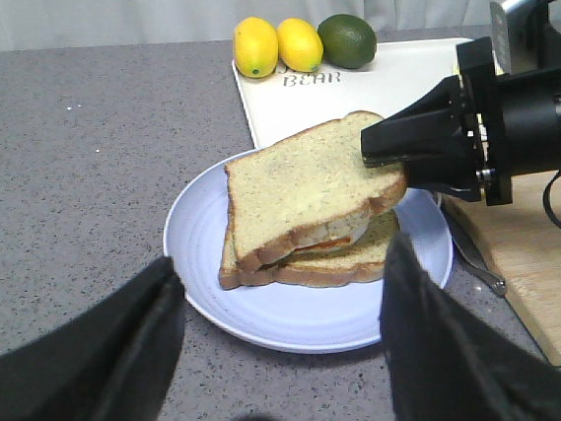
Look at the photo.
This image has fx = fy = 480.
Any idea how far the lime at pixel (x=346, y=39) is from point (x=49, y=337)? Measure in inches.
Around 23.9 inches.
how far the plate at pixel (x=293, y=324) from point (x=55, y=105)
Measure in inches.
Around 16.6 inches.
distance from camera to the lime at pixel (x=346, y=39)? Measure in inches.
Around 24.5 inches.
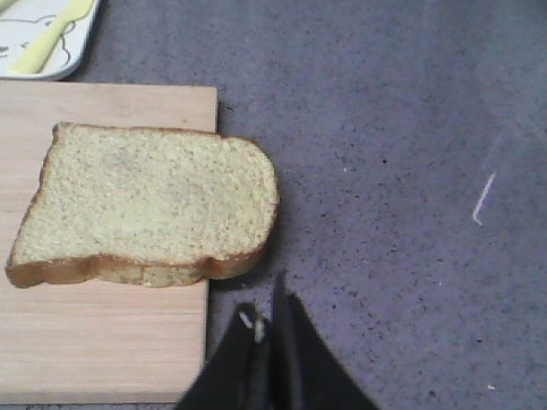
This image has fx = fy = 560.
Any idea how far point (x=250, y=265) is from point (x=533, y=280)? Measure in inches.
Around 6.9 inches.
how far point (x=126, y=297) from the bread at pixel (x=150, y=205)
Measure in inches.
Around 2.1 inches.
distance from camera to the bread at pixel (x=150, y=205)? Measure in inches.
Around 12.6 inches.
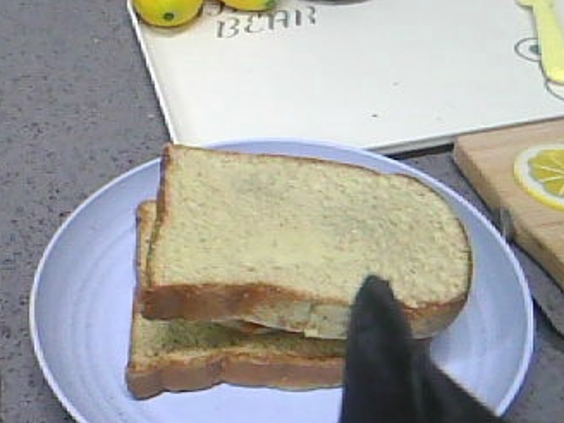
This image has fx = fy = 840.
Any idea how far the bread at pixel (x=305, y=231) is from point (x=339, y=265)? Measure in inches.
Around 1.0 inches.
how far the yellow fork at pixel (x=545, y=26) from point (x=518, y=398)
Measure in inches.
Around 13.1 inches.
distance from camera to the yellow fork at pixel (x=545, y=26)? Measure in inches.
Around 24.6 inches.
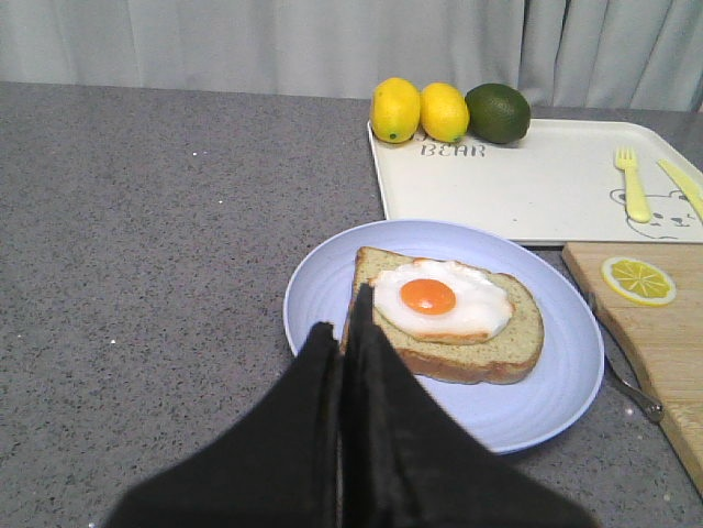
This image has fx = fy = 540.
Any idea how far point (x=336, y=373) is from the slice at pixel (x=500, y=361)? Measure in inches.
Around 11.0 inches.
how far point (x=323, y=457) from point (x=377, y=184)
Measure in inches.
Around 20.6 inches.
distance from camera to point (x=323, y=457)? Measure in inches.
Around 2.9 inches.
